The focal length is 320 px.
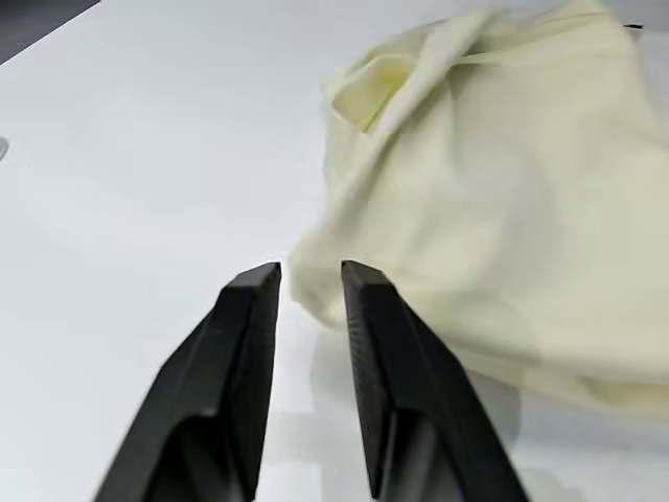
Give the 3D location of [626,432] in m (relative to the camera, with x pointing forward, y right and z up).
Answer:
(0.115, 0.108, -0.062)

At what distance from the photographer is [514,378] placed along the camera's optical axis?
0.120 m

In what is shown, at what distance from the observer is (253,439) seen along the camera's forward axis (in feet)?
0.217

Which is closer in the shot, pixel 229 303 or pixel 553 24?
pixel 229 303

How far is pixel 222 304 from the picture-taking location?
0.231 feet

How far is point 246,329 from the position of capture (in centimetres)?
6.5

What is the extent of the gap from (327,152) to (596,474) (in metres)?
0.200

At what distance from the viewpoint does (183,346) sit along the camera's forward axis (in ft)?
0.208

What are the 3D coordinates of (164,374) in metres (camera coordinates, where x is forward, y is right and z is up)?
(0.062, -0.033, -0.021)

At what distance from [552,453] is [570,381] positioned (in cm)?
2.7

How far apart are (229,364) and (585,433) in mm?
134

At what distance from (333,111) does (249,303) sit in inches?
7.46

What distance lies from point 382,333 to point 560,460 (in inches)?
4.07

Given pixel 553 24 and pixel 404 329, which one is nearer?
pixel 404 329

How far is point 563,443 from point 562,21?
0.989 ft

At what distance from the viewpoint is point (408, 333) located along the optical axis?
0.065m

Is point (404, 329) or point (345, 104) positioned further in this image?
point (345, 104)

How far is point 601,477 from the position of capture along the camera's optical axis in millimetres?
109

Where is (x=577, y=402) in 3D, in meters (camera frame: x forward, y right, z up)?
(0.115, 0.089, -0.050)

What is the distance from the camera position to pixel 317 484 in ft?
0.356

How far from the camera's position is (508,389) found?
0.121 m
